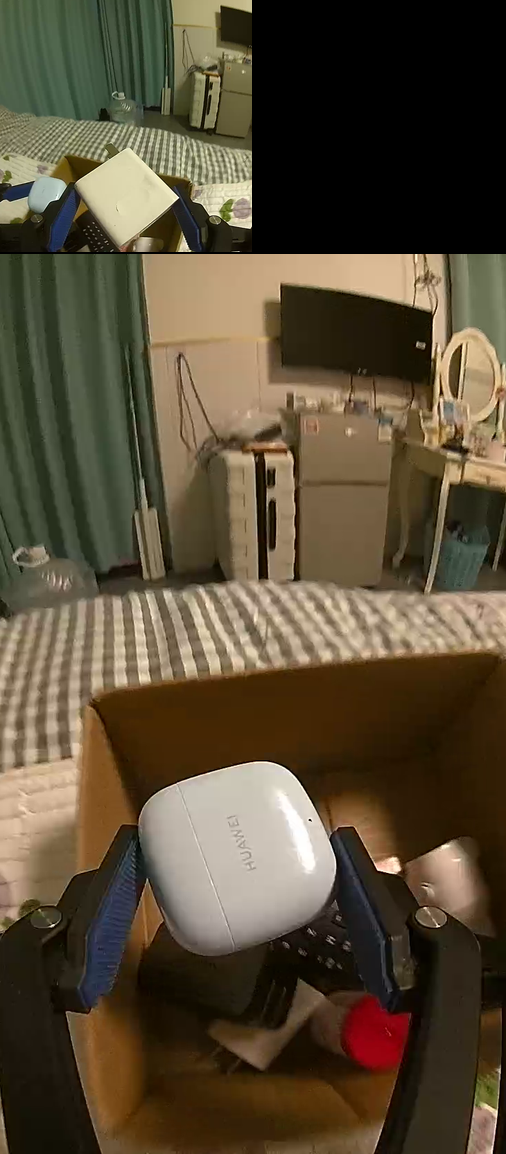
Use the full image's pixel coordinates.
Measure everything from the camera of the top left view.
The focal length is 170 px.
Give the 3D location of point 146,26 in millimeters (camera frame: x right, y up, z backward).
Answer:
(250, 1241, -1793)

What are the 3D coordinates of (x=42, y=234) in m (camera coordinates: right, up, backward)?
(-0.040, -0.050, -0.059)

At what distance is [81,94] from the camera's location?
5.840 feet

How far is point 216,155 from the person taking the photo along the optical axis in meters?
0.393

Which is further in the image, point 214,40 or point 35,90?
point 214,40

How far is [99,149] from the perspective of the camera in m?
0.427

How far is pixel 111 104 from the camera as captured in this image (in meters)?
1.668

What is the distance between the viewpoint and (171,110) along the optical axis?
2177 mm

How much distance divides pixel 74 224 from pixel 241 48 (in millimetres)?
2112

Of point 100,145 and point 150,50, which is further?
point 150,50

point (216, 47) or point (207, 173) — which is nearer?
point (207, 173)

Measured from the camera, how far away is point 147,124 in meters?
2.016

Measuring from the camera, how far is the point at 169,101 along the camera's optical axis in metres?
2.115

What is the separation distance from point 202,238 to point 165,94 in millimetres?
2137

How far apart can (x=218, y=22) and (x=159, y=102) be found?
1330 millimetres

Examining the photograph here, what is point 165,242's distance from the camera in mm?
220

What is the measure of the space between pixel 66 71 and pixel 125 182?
1611 millimetres

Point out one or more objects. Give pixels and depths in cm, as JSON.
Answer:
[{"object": "white charger block", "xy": [126, 198], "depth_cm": 9.1}, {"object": "remote control", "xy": [104, 246], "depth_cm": 21.1}]
